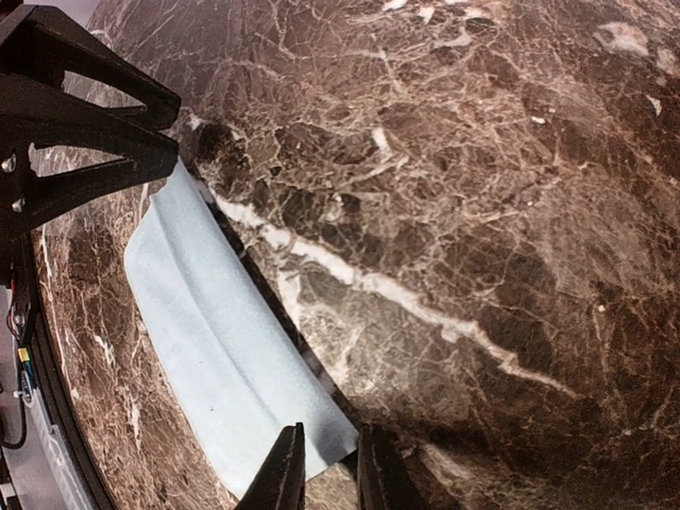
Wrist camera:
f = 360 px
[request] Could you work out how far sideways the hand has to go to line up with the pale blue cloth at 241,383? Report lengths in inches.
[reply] left by 1.2
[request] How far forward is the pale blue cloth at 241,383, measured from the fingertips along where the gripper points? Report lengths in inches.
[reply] 1.1
